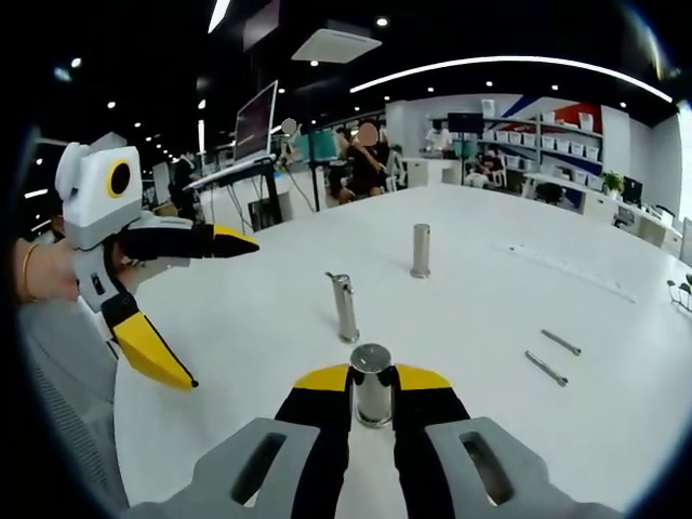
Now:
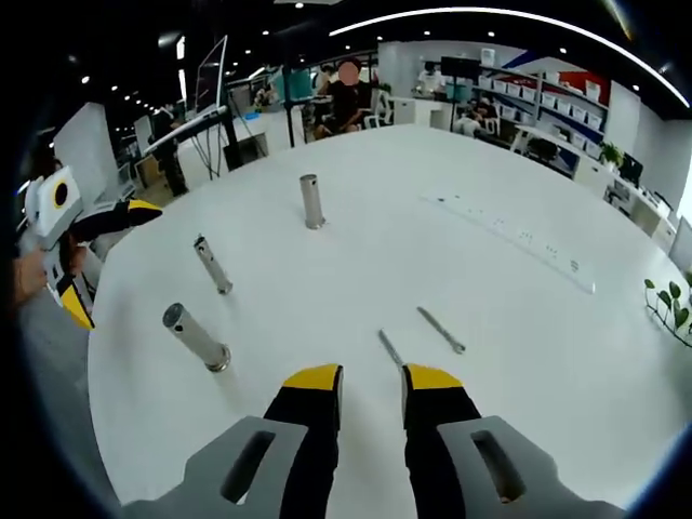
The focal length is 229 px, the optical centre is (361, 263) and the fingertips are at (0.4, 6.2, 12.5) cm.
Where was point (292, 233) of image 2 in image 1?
[401, 281]
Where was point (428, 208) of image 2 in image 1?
[505, 256]
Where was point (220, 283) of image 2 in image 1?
[347, 330]
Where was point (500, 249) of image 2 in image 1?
[567, 281]
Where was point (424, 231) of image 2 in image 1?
[513, 275]
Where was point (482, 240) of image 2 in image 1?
[554, 277]
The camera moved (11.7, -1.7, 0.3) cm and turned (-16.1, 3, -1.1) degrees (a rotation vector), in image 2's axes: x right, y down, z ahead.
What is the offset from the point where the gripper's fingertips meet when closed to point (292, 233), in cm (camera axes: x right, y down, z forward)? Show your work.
Same point in image 1: (401, 281)
Lens distortion: small
With the camera's turn undone = (401, 281) rotated by (16.1, -3, 1.1) degrees = (390, 217)
Disparity in x = 390 - 292 = 98 px
Pixels from centre = 390 - 361 = 29 px
Depth = (focal length * move right - pixels from centre * move ahead) / disparity = (229 * 11.7 - 29 * 0.3) / 98 = (2679.3 - 8.7) / 98 = 2670.6 / 98 = 27.3 cm
Right of the camera ~ -8.5 cm
Down from the camera ~ -3.8 cm
Offset = (right, down, depth) - fingertips = (-8.5, -3.8, 27.3) - (0.4, 6.2, 12.5) = (-8.9, -10.0, 14.8) cm
Would the fingertips close on that exact spot? no
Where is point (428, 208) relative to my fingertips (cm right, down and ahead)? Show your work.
Same point in image 1: (505, 256)
Lens distortion: too large to triangulate
Depth ~ 30.4 cm
Right of the camera ~ 9.4 cm
Down from the camera ~ -7.7 cm
Offset = (right, down, depth) - fingertips = (9.4, -7.7, 30.4) - (0.4, 6.2, 12.5) = (9.0, -13.9, 17.9) cm
Would the fingertips close on that exact spot? no
